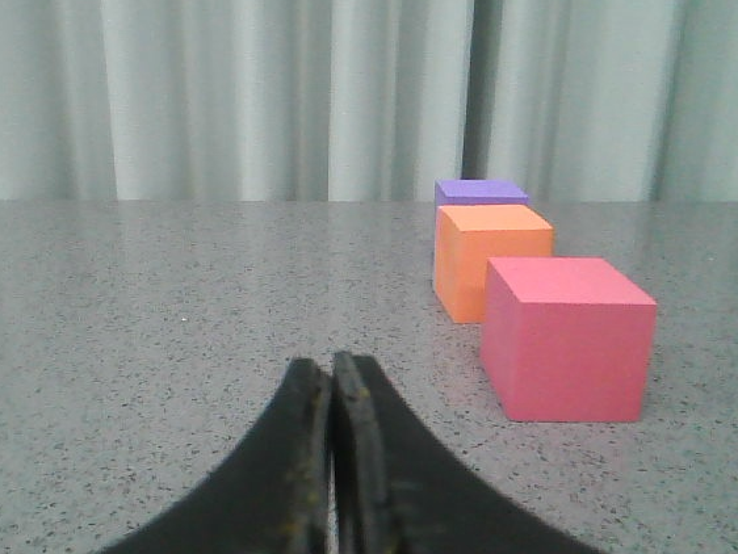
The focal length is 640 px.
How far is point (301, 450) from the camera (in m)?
0.084
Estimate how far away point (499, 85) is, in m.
0.690
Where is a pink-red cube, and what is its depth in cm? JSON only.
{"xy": [569, 327], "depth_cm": 28.5}
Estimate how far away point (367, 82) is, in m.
0.676
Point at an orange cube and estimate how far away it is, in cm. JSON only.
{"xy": [473, 233], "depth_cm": 38.6}
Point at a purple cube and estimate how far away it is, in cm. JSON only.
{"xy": [452, 191], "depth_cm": 49.2}
